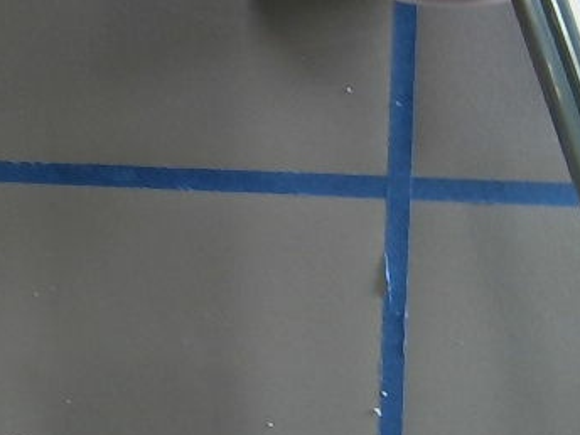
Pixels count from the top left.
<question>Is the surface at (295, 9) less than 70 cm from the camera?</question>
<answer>yes</answer>
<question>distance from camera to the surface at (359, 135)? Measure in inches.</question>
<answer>Close to 13.4 in.</answer>
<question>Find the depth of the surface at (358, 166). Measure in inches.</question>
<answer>Close to 13.5 in.</answer>
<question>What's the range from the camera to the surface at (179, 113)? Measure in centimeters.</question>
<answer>34.0 cm from the camera.</answer>
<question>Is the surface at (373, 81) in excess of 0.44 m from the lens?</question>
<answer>no</answer>
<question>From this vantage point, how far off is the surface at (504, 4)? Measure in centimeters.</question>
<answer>33.6 cm, roughly.</answer>
